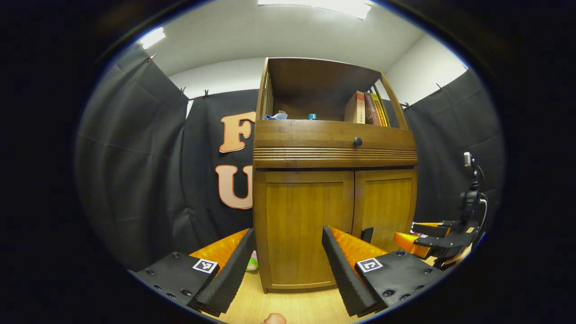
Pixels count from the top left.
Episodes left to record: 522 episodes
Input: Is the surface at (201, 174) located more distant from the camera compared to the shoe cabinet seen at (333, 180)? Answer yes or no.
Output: yes
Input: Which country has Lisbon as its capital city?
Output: Lisbon is the capital city of Portugal.
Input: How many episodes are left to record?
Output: 522 episodes
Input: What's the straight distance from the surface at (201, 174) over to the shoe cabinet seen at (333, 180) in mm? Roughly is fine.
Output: about 878 millimeters
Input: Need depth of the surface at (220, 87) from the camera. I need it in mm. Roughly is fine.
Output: about 1066 millimeters
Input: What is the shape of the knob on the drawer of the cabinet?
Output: Round.
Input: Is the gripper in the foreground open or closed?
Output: It is open.
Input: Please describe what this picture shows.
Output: A wide-angle view shows a wooden cabinet with an open upper shelf holding some books, in front of dark curtains, with black and orange gripper jaws in the foreground.
